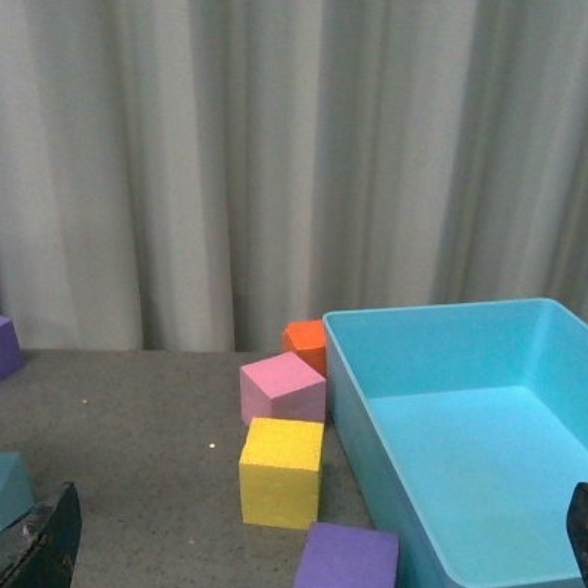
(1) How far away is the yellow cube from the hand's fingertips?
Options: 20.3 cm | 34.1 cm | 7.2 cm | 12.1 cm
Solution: 34.1 cm
